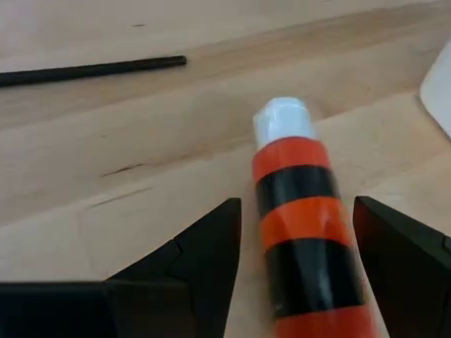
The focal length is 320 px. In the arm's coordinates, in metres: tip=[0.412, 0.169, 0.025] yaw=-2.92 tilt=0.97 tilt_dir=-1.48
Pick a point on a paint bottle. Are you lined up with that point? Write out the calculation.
Paint bottle: at (320, 310)
Where the gripper would land if it went straight down: (304, 216)
Error right in the image ~ 0.005 m
Error up in the image ~ -0.030 m
Image right, in the arm's axes = (cos(yaw), sin(yaw)) = (cos(-2.92), sin(-2.92)) = (-0.976, -0.220)
Image up, in the arm's axes = (-sin(yaw), cos(yaw)) = (0.220, -0.976)
Move = error right * image right + error up * image up = 0.005 * (-0.976, -0.220) + (-0.030) * (0.220, -0.976) = (-0.011, 0.028) m
Goal = tip + move = (0.412, 0.169) + (-0.011, 0.028) = (0.401, 0.197) m
Length of the move = sqrt((-0.011)**2 + 0.028**2) = 0.030 m
Lined up (within 0.02 m)? 0.030 >= 0.02, so no
